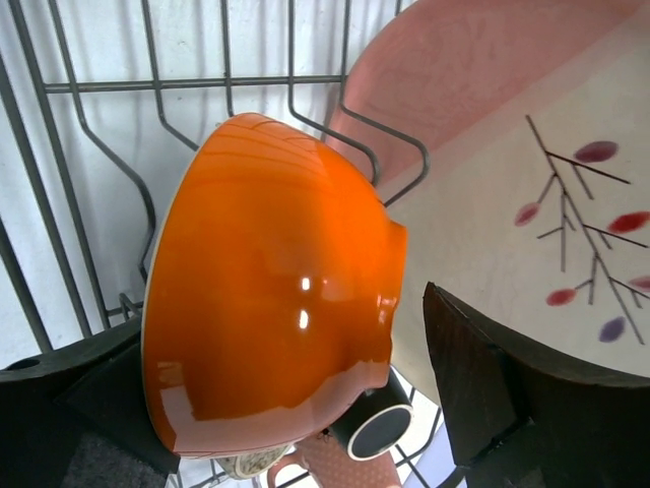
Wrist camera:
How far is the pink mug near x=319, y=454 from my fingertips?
20.1 cm
